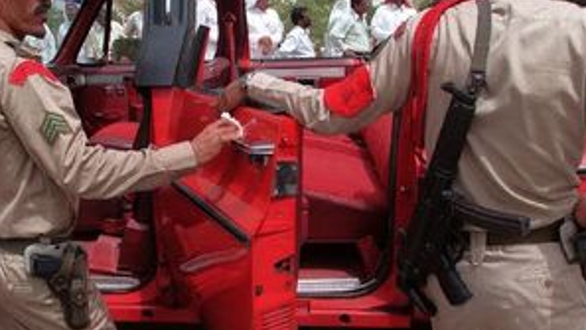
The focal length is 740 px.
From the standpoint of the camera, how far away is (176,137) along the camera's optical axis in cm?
263

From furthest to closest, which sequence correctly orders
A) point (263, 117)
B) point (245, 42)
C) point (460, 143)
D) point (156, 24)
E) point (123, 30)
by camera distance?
point (123, 30), point (245, 42), point (156, 24), point (263, 117), point (460, 143)

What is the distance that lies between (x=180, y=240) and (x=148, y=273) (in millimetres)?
367

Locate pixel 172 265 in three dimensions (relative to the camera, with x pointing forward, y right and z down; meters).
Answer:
(2.84, -0.47, 0.39)

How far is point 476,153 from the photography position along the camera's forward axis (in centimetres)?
165

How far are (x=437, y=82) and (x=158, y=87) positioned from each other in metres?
1.21

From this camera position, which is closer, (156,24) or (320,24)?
(156,24)

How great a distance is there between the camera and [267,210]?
2.20 m

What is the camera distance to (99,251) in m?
3.26

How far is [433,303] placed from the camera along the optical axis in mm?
1850

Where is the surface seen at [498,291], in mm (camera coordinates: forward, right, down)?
(1671, 461, 286)

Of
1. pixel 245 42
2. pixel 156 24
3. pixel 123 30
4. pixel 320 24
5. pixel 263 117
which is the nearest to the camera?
pixel 263 117

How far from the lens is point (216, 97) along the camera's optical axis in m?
2.76

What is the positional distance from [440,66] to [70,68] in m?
3.21

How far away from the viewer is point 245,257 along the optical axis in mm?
2226

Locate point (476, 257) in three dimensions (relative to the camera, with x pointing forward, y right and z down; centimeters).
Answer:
(171, 42, 21)

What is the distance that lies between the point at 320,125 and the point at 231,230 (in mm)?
598

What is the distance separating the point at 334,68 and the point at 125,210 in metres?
1.87

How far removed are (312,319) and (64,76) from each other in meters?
2.30

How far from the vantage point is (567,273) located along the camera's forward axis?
170cm

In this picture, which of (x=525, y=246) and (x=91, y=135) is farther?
(x=91, y=135)

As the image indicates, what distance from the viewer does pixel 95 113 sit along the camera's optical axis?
4.35 metres
